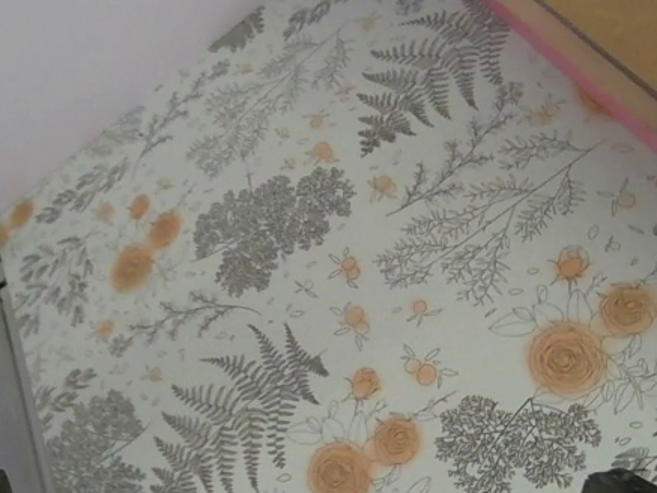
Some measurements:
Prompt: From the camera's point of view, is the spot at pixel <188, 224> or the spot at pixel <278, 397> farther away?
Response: the spot at pixel <188, 224>

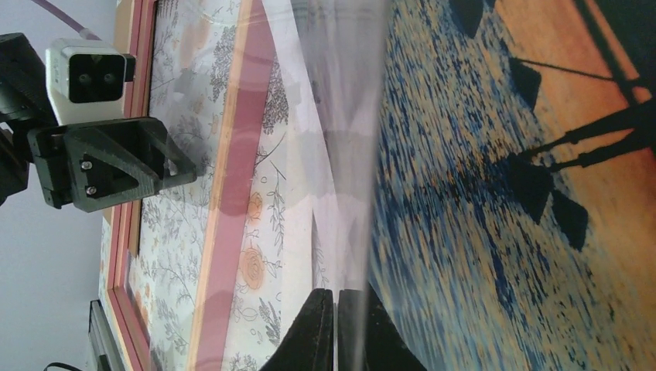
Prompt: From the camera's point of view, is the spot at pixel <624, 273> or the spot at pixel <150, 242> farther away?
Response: the spot at pixel <150, 242>

